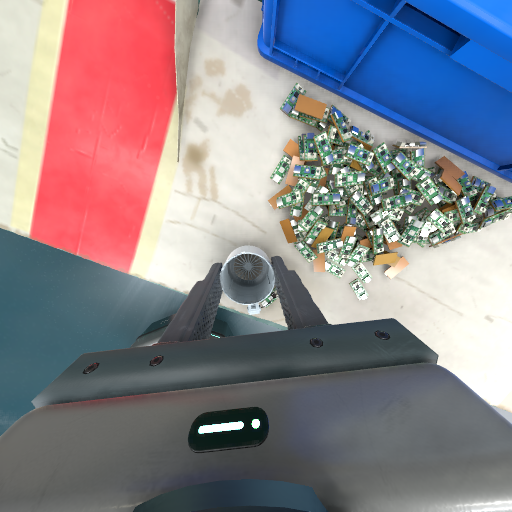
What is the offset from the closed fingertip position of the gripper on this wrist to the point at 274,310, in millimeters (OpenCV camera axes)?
(34, 58, 42)

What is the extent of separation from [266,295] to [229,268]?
0.202 feet

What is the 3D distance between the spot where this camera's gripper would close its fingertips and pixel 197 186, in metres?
0.112

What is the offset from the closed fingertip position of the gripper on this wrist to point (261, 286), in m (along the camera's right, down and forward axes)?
(0.015, 0.020, 0.007)

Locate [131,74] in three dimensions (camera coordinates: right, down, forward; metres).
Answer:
(-0.127, -0.185, 0.190)

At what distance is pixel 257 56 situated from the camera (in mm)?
188

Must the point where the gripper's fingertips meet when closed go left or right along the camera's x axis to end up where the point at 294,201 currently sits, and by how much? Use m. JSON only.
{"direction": "right", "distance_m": 0.051}

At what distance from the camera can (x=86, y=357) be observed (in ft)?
0.240

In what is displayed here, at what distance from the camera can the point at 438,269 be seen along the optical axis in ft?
0.793

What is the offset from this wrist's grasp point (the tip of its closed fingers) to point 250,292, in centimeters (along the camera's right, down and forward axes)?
(0.3, 2.6, 0.3)

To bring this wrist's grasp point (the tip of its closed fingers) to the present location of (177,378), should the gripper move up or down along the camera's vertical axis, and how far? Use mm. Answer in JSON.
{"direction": "down", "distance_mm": 24}

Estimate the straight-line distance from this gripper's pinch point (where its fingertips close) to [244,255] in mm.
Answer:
22

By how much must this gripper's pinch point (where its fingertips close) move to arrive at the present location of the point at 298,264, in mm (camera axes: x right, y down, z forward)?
(63, -4, 29)

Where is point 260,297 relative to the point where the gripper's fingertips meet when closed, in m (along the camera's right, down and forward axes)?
(0.014, 0.028, -0.017)

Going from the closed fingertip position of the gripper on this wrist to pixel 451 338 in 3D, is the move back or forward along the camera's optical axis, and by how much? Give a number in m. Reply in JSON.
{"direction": "forward", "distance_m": 0.057}

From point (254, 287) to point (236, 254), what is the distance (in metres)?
0.064

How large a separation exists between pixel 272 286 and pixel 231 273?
6.3 cm

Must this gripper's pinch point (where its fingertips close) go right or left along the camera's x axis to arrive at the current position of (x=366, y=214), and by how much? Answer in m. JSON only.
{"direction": "right", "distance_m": 0.136}

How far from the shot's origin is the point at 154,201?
0.217 m

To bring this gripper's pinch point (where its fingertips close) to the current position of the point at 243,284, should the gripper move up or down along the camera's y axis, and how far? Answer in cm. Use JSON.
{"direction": "down", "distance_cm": 2.0}
